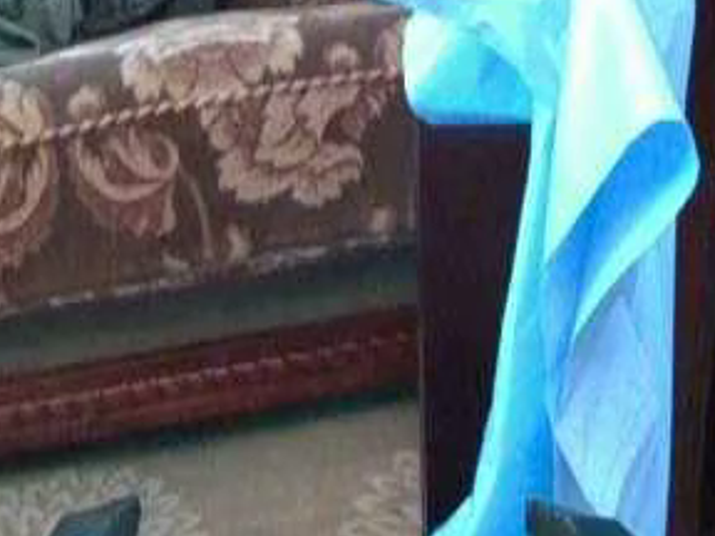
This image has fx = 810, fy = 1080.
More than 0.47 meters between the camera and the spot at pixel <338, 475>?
Yep

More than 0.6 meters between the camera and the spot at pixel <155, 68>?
Yep

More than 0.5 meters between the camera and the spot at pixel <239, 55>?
Yep

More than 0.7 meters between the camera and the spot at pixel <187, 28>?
Yep

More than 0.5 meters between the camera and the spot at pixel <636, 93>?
Nope

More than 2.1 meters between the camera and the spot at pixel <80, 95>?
Nope

